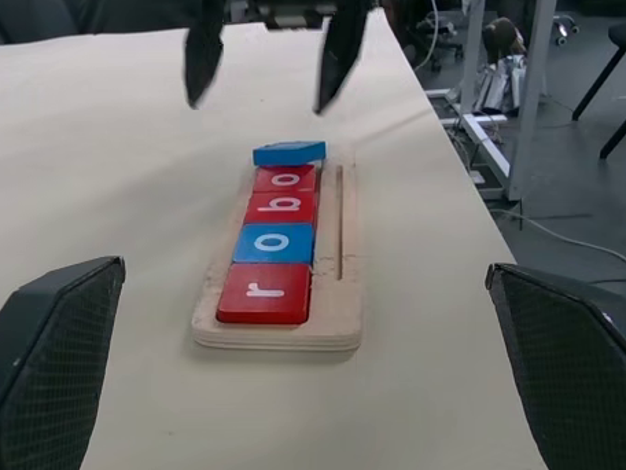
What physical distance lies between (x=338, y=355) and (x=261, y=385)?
28 mm

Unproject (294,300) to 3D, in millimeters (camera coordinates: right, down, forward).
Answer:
(-7, 23, 188)

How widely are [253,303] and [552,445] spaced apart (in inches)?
4.73

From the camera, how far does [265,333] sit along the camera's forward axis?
180mm

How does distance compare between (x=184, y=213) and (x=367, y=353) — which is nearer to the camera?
(x=367, y=353)

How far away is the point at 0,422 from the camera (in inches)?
2.16

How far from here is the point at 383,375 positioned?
170mm

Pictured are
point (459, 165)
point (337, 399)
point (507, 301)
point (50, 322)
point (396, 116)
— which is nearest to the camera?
point (50, 322)

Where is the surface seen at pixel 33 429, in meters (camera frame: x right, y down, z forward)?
(-0.034, 0.023, 0.061)

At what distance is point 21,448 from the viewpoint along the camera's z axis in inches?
2.30

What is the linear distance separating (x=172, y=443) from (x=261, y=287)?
65mm

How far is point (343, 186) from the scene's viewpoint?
10.60 inches

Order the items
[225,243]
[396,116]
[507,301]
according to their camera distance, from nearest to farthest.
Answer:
[507,301] < [225,243] < [396,116]

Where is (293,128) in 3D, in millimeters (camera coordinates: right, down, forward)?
(-14, -70, 356)

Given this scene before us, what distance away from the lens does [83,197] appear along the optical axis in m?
0.286

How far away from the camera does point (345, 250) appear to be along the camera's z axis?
220 mm

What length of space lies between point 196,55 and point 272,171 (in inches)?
3.41

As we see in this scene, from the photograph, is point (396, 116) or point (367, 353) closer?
point (367, 353)

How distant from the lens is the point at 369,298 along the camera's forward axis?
20.3 centimetres

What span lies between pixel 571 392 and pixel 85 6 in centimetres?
119.9

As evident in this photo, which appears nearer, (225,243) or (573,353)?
(573,353)

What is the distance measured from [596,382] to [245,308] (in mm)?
129

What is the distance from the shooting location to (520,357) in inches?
3.72
